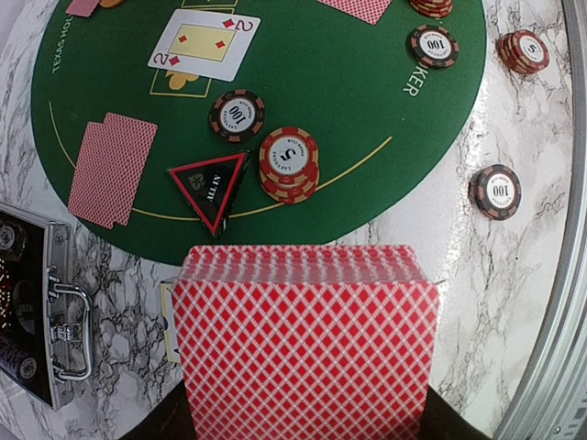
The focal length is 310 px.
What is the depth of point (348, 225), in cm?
21.4
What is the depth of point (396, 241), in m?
0.21
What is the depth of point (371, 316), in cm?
6.4
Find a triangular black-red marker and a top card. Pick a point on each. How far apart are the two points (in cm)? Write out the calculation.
Triangular black-red marker: pixel (211, 182), depth ≈ 21.2 cm
Top card: pixel (203, 43), depth ≈ 22.1 cm
Offset across the image ≈ 12.4 cm
Depth offset = 22.1 - 21.2 = 0.9 cm
Distance = sqrt(offset across the image^2 + depth offset^2) = sqrt(12.4^2 + 0.9^2) = 12.4 cm
